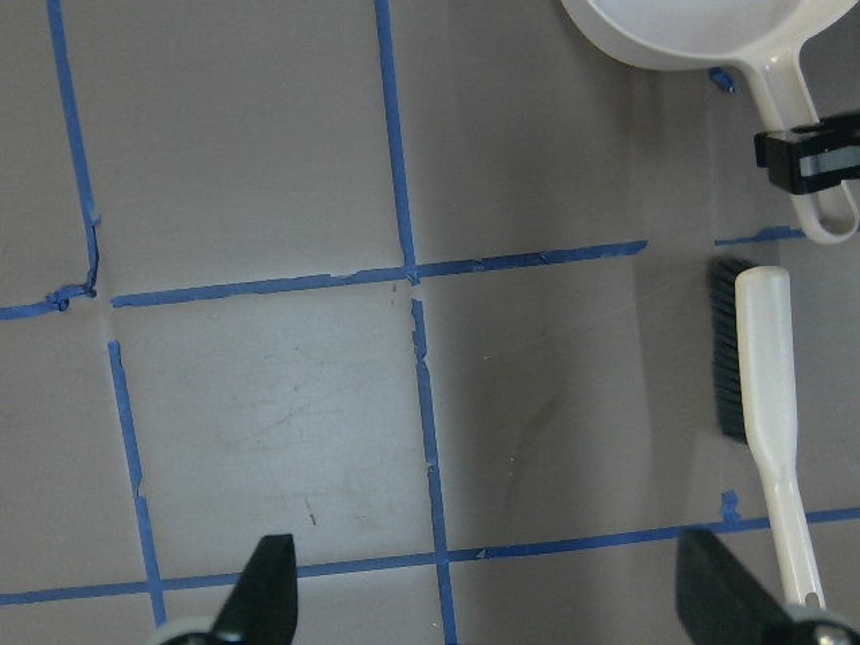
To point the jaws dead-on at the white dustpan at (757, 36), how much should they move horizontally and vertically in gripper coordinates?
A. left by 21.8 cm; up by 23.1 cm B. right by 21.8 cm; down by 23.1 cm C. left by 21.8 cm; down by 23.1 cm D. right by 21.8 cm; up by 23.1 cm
D.
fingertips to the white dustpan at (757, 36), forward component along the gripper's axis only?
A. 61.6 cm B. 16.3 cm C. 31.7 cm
C.
